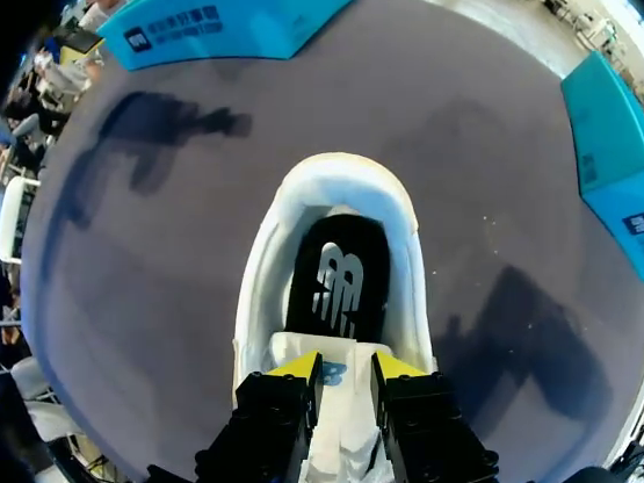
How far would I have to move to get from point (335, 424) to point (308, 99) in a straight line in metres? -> 0.264 metres
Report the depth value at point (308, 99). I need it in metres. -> 0.214 metres
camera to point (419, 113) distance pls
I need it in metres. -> 0.207 metres
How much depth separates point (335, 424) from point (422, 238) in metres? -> 0.084 metres
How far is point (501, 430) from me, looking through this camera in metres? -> 0.148 metres
